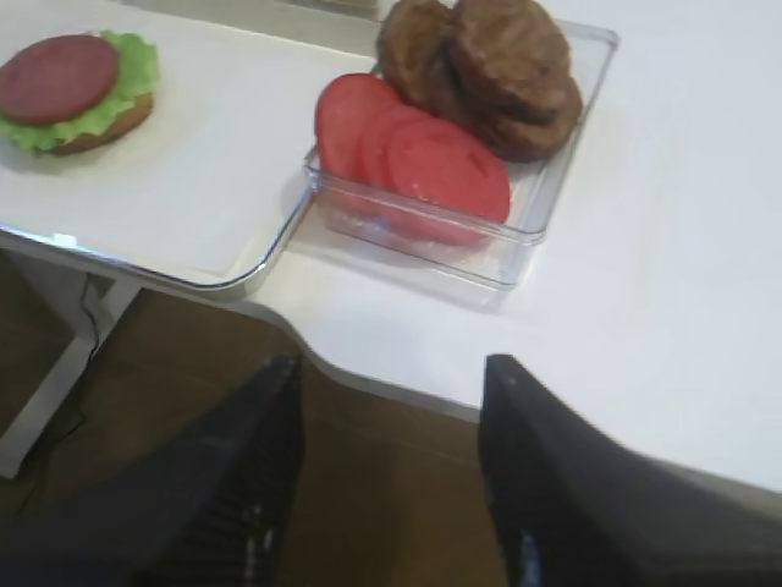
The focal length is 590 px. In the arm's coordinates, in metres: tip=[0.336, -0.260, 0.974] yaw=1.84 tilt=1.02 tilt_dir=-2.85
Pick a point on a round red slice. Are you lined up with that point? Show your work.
Round red slice: at (61, 76)
Spot straight below the gripper: (401, 560)
Offset right in the picture: about -0.220 m
Offset up in the picture: about 0.286 m
Picture right, in the arm's axes = (cos(yaw), sin(yaw)) = (cos(1.84), sin(1.84)) = (-0.266, 0.964)
Picture up, in the arm's axes = (-sin(yaw), cos(yaw)) = (-0.964, -0.266)
Move = offset right * picture right + offset up * picture up = -0.220 * (-0.266, 0.964) + 0.286 * (-0.964, -0.266) = (-0.217, -0.288) m
Goal = tip + move = (0.336, -0.260) + (-0.217, -0.288) = (0.119, -0.548) m
Distance to move = sqrt((-0.217)^2 + (-0.288)^2) = 0.361 m
Lined up (within 0.02 m)? 0.361 >= 0.02, so no
